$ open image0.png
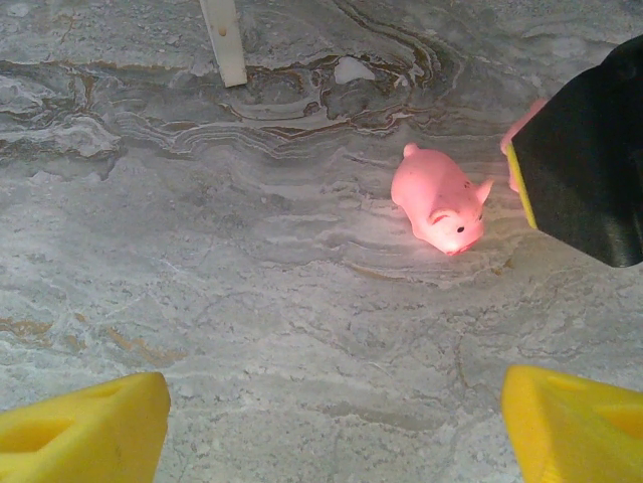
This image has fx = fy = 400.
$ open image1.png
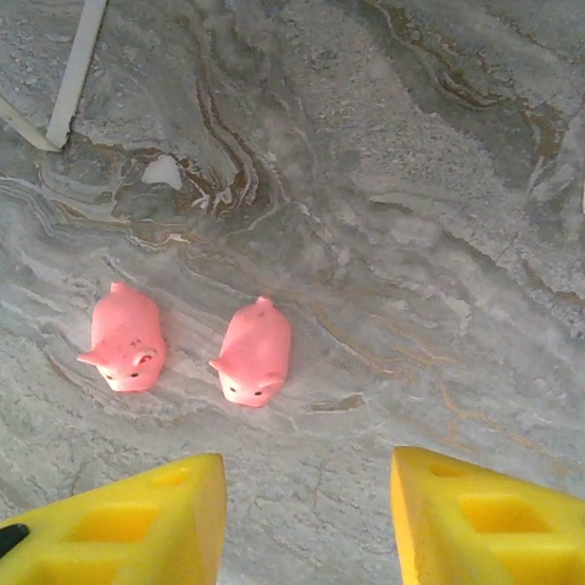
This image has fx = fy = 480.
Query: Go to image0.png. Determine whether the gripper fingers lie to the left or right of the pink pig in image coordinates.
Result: left
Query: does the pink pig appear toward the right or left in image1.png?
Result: left
